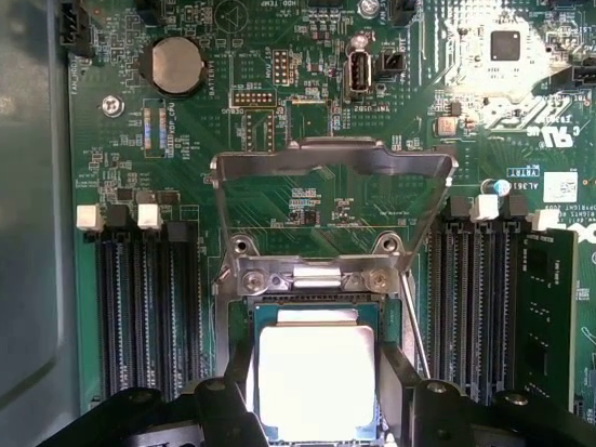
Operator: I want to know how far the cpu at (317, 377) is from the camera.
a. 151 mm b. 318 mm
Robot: a. 151 mm
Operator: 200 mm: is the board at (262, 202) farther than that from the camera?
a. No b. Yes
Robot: a. No
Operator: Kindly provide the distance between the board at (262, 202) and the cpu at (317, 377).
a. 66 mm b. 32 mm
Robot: a. 66 mm
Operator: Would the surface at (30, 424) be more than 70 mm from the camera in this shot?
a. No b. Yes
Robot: b. Yes
